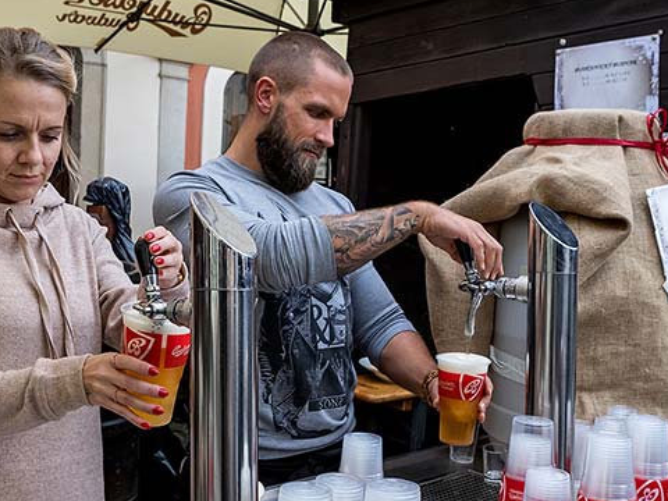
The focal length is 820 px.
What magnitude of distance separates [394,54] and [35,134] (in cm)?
247

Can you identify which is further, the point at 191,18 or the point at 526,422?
the point at 191,18

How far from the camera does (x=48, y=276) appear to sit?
1.54m

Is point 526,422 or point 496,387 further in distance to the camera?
point 496,387

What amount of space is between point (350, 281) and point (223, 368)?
141cm

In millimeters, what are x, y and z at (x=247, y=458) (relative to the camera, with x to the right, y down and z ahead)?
(-90, 216, 839)

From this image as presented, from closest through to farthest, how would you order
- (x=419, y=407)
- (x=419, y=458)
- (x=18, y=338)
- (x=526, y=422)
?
1. (x=526, y=422)
2. (x=18, y=338)
3. (x=419, y=458)
4. (x=419, y=407)

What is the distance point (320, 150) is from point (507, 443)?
3.23 ft

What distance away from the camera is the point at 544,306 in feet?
4.34

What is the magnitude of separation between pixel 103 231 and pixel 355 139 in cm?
239

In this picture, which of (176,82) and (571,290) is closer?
(571,290)

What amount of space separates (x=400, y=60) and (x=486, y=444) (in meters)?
2.34

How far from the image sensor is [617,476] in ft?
3.78

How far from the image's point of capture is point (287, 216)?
7.11ft

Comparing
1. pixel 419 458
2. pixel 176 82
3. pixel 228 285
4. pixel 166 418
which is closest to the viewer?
pixel 228 285

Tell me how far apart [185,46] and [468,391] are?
4.15 m

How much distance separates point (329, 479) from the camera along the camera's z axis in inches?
37.7

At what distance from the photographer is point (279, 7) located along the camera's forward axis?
4.84m

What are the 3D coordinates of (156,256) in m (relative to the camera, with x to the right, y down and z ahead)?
(-0.27, 0.01, 1.24)

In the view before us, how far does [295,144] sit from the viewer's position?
85.9 inches

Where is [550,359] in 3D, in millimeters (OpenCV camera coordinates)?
(337, 173, 1330)

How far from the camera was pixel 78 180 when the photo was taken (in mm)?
1862

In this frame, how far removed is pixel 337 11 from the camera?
13.1ft
